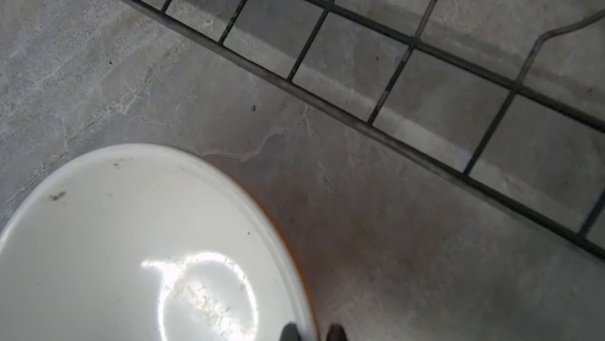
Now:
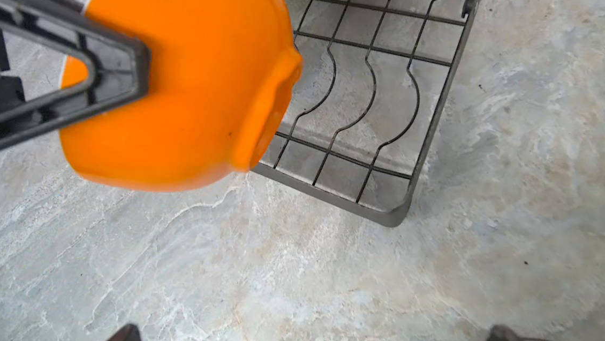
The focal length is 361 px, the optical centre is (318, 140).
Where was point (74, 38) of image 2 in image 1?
moved
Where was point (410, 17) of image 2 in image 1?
out of view
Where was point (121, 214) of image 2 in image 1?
[92, 149]
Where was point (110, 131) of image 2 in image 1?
moved
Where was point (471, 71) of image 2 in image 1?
out of view
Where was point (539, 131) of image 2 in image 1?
out of view
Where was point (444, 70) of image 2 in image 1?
out of view
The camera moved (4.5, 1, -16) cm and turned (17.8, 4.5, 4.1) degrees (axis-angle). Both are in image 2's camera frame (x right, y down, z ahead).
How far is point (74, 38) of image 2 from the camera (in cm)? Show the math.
In image 1: it moved, so can't triangulate
Estimated depth ≈ 10.8 cm
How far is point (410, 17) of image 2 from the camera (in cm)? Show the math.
In image 1: out of view, so can't triangulate
Estimated depth ≈ 33.1 cm
